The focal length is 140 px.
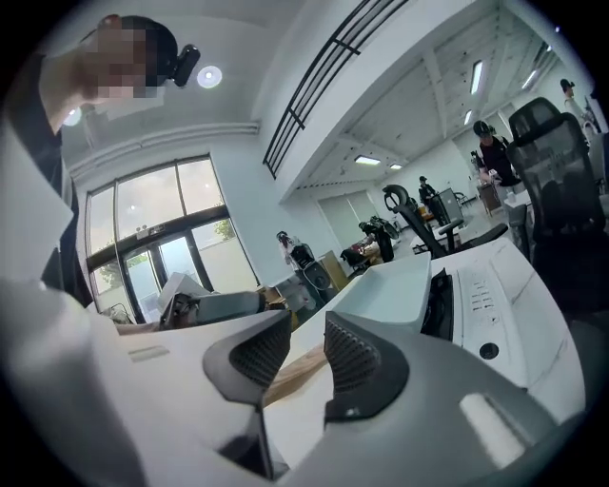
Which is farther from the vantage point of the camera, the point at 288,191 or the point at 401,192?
the point at 288,191

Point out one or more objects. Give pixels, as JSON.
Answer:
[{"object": "white stove", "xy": [495, 305]}]

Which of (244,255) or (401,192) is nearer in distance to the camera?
(401,192)

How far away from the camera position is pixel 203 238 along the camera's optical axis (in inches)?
101.10

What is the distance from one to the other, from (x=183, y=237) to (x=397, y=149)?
18.560ft

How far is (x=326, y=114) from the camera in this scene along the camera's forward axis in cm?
160.6

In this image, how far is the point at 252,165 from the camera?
3.244 meters

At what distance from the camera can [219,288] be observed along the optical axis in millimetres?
2500

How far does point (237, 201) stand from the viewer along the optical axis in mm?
2904

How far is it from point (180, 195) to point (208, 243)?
1.303 metres

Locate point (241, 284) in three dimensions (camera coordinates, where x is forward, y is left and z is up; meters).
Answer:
(2.721, 1.325, -0.890)

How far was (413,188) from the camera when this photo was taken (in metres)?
4.032

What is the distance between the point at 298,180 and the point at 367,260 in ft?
7.595

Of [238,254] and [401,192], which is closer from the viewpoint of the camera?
[401,192]

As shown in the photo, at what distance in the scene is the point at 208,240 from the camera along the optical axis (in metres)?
2.624

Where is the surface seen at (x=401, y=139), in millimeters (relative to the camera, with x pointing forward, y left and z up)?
(2758, -2376, 2559)

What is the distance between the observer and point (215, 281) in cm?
250.1

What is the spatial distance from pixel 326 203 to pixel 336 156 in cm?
149.2
